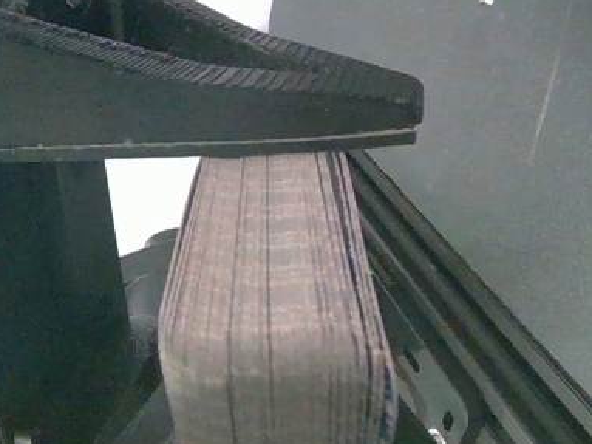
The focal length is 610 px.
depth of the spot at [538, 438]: 0.255 m.
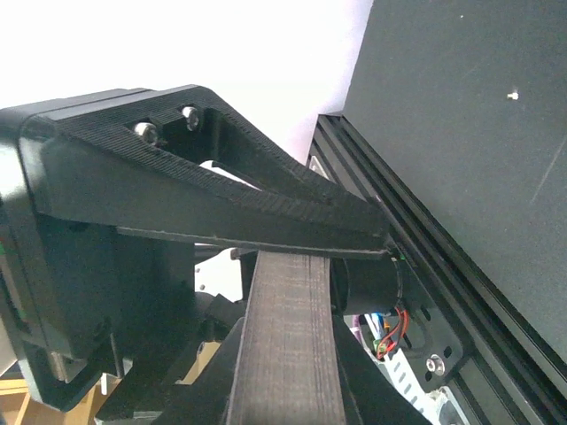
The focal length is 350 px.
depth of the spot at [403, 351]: 0.319 m.
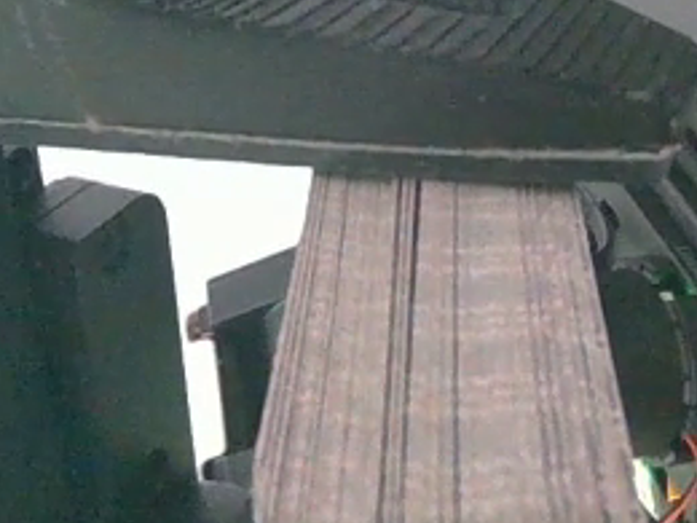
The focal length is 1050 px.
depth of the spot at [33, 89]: 0.071 m.
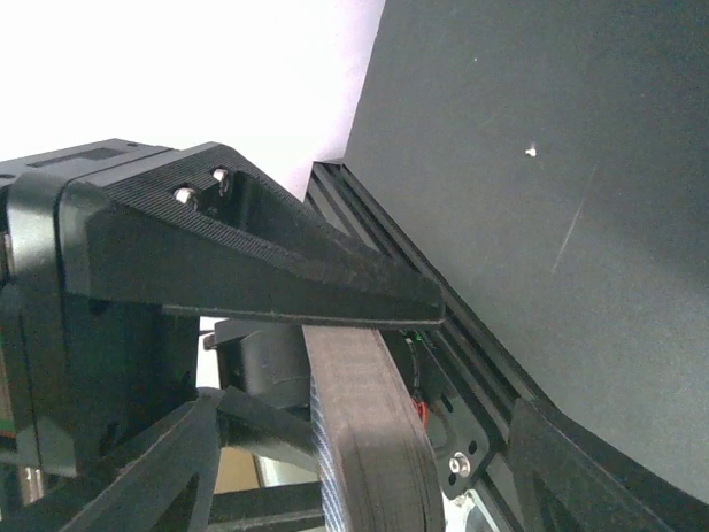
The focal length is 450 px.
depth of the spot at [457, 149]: 0.327 m.
